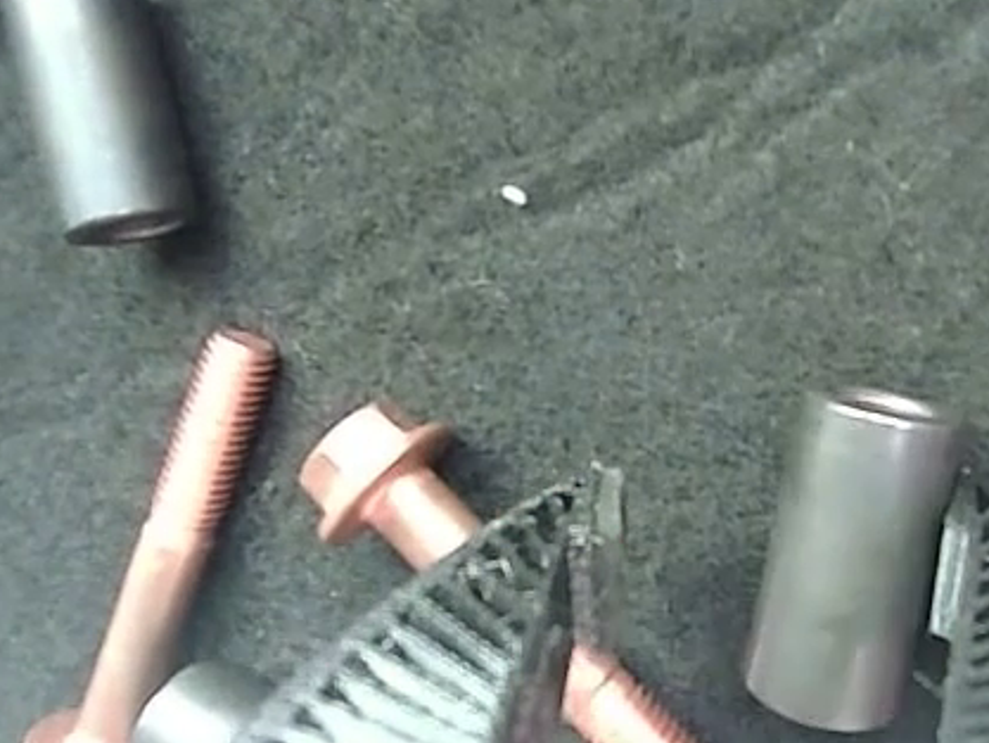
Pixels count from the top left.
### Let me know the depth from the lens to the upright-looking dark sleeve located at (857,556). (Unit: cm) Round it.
12 centimeters

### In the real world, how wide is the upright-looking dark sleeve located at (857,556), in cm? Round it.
2 centimeters

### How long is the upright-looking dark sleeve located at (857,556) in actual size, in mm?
38 millimeters

